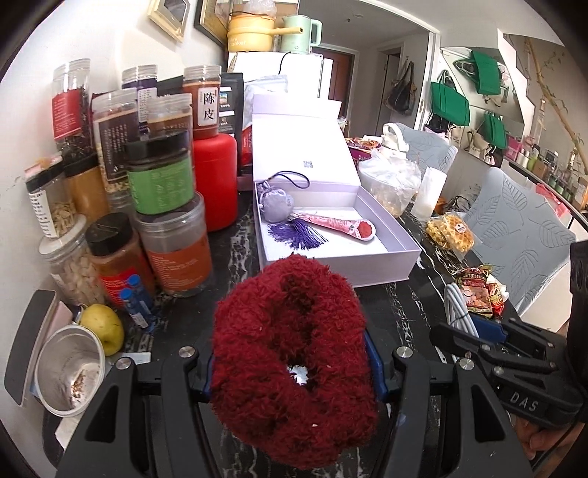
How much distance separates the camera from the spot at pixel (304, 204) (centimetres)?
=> 45.4 centimetres
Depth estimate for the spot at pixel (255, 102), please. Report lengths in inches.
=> 18.0 inches
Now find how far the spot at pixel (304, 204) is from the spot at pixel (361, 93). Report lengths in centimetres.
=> 353.4 centimetres
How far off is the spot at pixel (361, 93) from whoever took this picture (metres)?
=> 2.852 metres
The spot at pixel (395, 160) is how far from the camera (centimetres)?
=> 46.6 centimetres
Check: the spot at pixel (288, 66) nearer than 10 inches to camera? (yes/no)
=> no
